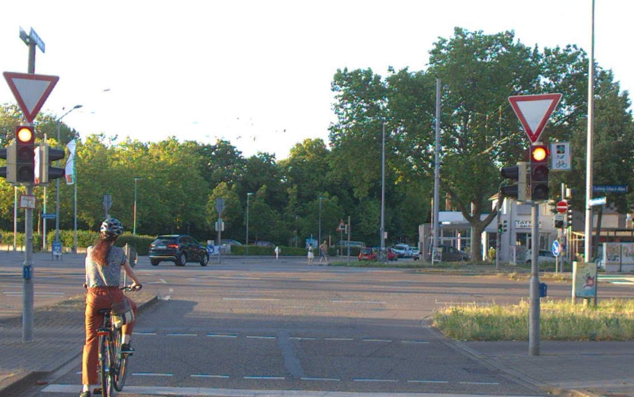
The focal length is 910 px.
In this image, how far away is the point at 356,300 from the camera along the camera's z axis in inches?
1013

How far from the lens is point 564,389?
1050 cm

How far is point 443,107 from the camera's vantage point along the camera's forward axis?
66.9m

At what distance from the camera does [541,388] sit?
1093cm

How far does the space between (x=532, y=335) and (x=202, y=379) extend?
781 cm

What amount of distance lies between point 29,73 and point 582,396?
9.13 metres

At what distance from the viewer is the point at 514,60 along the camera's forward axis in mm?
68967

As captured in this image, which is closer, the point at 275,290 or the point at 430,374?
the point at 430,374

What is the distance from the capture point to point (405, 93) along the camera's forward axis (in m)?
67.1

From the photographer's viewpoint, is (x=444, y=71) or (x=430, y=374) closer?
(x=430, y=374)

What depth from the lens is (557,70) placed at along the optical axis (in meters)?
68.0

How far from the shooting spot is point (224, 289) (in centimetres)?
2838

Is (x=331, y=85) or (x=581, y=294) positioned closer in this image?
(x=581, y=294)

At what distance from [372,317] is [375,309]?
253 cm

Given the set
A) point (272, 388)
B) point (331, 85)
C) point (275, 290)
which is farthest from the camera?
point (331, 85)

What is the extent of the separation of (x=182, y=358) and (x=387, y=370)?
290cm

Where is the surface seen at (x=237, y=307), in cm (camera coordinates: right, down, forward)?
(-195, 255, 2233)

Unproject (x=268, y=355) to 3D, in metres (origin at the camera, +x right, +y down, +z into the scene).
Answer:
(-0.72, 2.20, 13.33)

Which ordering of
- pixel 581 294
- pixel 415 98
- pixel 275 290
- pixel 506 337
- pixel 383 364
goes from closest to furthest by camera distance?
pixel 383 364
pixel 506 337
pixel 581 294
pixel 275 290
pixel 415 98

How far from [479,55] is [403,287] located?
39.3 meters

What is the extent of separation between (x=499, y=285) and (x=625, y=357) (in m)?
19.1

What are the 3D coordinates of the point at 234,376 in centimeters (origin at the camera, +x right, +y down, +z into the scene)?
(-102, 209, 1112)

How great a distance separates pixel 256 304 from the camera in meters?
23.3
